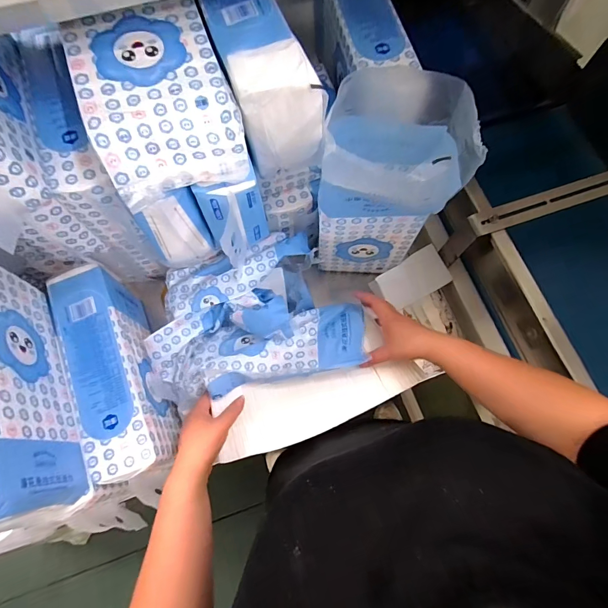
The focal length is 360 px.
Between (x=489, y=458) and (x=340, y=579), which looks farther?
(x=489, y=458)

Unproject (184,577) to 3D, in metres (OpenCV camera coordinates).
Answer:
(-0.127, 0.293, 0.383)

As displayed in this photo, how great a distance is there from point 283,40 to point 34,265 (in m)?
0.52

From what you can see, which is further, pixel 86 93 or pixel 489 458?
pixel 86 93

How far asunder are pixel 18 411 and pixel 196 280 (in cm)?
29.5

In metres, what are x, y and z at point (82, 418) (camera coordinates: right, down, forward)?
(-0.309, 0.159, 0.497)

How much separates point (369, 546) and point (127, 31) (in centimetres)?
54.9

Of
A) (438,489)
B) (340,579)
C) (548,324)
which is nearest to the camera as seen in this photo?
(340,579)

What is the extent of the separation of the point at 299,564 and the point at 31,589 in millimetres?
1591

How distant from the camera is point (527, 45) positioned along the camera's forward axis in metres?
0.85

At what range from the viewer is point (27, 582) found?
4.058ft

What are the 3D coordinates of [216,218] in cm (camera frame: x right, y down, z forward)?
(-11.9, -11.6, 48.7)

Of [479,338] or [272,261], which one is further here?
[479,338]

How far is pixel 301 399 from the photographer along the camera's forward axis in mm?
586

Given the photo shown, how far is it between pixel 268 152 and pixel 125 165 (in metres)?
0.17

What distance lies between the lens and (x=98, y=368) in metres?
0.52

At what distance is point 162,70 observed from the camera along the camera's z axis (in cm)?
38.9

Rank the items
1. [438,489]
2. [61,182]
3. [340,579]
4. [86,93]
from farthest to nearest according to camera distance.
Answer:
[61,182] → [86,93] → [438,489] → [340,579]

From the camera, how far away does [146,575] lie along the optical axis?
1.257ft

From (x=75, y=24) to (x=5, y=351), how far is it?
380 millimetres

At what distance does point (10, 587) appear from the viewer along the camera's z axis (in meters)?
1.21

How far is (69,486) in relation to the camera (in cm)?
42.7

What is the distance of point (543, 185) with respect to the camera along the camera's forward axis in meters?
0.96
